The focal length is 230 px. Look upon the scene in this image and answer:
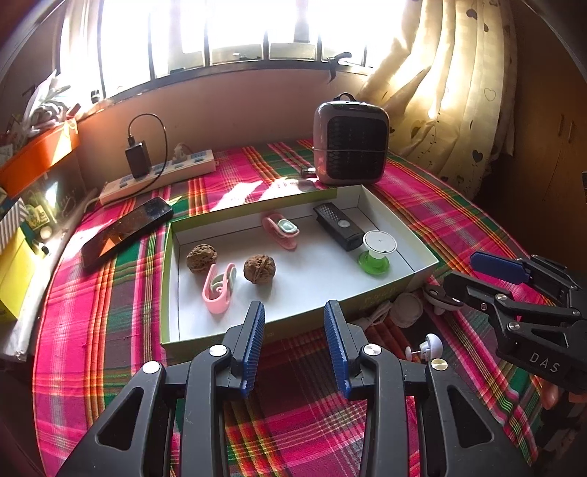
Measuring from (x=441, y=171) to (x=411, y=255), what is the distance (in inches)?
24.00

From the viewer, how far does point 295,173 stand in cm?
37.9

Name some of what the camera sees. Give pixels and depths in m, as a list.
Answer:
- shallow white box (312, 283): 0.207 m
- charger (138, 159): 0.330 m
- black phone (127, 231): 0.251 m
- white-topped green spool (376, 253): 0.202 m
- grey fan heater (350, 143): 0.291 m

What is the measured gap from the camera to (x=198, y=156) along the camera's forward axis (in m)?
0.40

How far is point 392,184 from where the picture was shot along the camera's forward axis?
36.1 cm

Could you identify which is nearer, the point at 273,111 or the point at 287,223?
the point at 287,223

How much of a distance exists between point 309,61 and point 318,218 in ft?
1.50

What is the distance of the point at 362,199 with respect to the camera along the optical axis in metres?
0.28

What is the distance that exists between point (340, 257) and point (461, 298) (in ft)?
0.43

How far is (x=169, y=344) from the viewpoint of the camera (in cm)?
12.4

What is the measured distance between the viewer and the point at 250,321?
3.91 inches

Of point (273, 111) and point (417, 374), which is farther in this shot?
point (273, 111)

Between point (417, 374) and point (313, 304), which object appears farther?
point (313, 304)

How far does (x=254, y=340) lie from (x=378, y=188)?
325 mm

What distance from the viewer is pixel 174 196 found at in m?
0.33

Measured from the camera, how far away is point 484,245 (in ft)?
0.81

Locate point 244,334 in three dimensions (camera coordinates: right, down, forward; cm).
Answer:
(-2.1, 3.6, 9.0)

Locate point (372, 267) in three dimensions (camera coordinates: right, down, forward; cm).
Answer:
(7.9, 1.8, 21.4)
